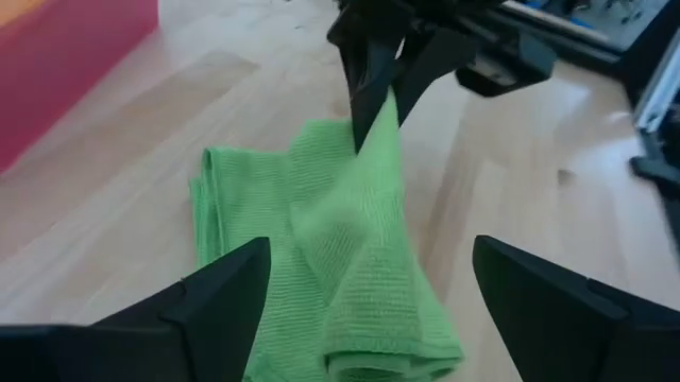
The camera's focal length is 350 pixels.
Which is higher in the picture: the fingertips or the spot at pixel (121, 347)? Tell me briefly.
In the picture, the fingertips appear higher than the spot at pixel (121, 347).
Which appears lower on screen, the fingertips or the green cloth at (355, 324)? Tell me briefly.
The green cloth at (355, 324) is lower in the shot.
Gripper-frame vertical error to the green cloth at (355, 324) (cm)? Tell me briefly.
3.8 centimeters down in the tool frame.
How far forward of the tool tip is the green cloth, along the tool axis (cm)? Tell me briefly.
The green cloth: 1.2 centimeters.
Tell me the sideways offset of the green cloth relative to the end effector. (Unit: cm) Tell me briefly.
Maybe 0.5 centimeters to the left.
